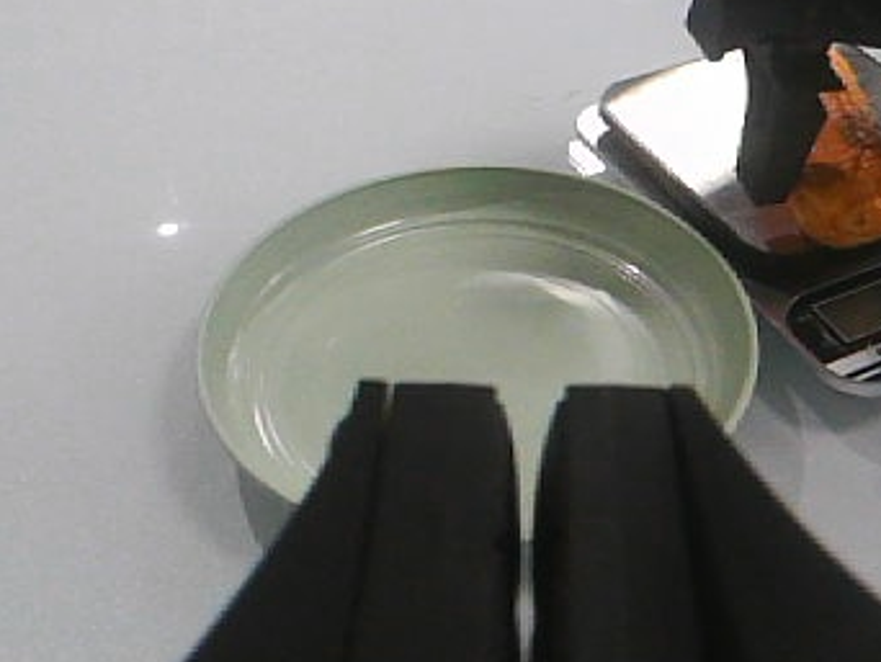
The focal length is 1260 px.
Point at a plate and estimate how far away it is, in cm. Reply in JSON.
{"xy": [531, 284], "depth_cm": 50.6}
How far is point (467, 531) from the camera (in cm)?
9.0
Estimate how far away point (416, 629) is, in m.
0.081
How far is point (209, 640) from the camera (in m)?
0.077
